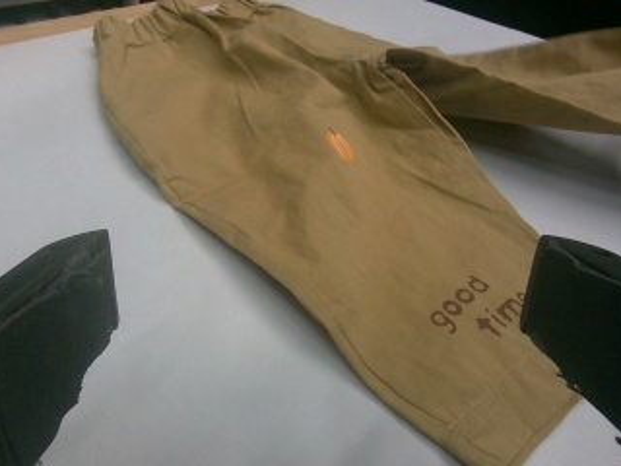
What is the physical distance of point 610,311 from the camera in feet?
0.239

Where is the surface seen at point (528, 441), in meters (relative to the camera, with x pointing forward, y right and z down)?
(0.166, 0.083, 0.080)

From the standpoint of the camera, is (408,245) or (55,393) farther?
(408,245)

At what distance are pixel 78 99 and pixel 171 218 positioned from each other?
151 mm

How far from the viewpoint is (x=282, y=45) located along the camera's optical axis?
33.5 cm

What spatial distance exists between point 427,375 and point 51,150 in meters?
0.250

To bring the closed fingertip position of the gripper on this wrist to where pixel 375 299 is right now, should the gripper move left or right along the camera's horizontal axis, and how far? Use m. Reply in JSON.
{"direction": "right", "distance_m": 0.029}

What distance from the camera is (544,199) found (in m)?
0.286

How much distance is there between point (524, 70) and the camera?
357 millimetres

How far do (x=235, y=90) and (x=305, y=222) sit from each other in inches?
5.92

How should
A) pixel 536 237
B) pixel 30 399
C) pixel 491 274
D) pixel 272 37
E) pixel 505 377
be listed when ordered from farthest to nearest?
pixel 272 37
pixel 536 237
pixel 491 274
pixel 505 377
pixel 30 399

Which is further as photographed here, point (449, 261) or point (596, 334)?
point (449, 261)

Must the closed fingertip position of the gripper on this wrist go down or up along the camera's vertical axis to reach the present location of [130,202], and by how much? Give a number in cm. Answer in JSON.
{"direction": "up", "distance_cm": 2.4}

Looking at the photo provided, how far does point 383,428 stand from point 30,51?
0.402 meters

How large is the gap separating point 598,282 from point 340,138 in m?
0.213

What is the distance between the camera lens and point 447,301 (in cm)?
21.0

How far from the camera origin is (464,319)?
8.03 inches

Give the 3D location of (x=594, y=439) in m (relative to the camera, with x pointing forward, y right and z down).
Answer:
(0.172, 0.111, 0.081)

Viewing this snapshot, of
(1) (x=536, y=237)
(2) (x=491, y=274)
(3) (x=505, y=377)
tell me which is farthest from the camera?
(1) (x=536, y=237)

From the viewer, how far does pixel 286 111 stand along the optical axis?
28.2cm

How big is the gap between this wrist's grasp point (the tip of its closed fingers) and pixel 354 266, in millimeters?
105

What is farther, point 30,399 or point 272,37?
point 272,37

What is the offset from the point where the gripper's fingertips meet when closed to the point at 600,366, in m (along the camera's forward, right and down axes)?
(-0.039, 0.048, 0.015)

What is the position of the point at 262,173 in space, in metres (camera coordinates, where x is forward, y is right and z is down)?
(0.254, -0.029, -0.036)

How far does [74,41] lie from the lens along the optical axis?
37.0 centimetres

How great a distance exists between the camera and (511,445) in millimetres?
164

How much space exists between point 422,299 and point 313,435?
0.086 m
